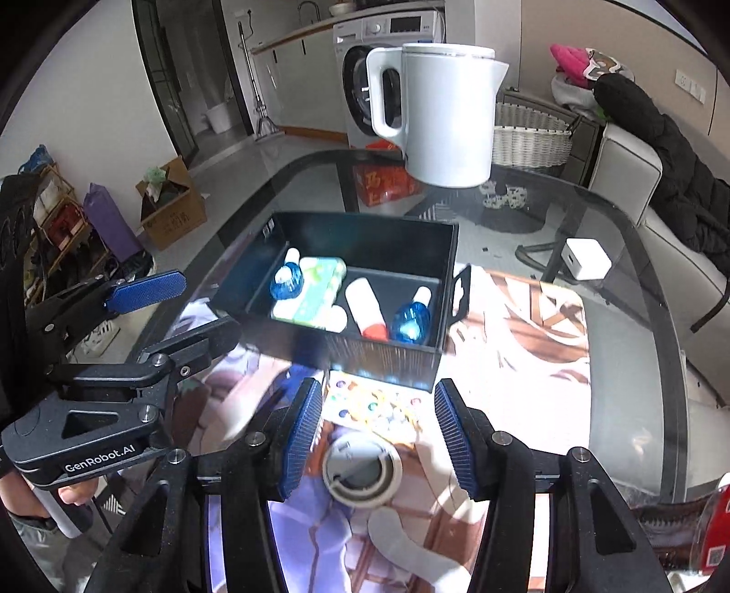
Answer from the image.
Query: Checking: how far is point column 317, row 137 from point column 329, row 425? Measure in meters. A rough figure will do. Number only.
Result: 2.09
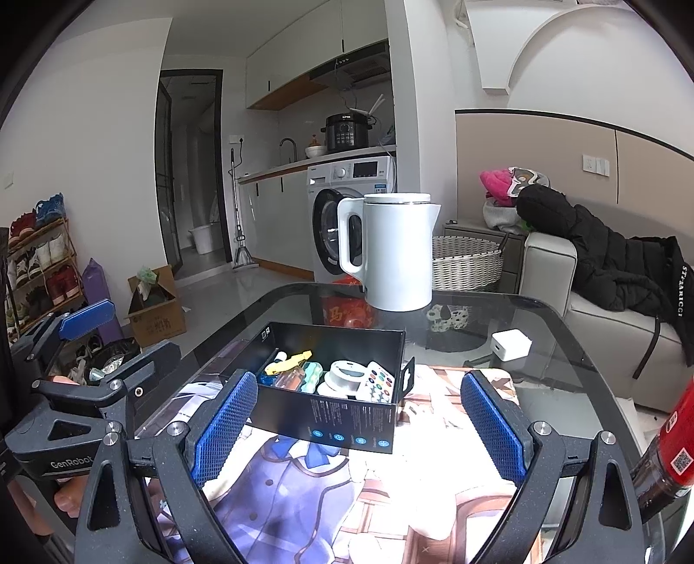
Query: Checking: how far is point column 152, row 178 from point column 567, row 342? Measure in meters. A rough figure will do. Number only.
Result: 2.08
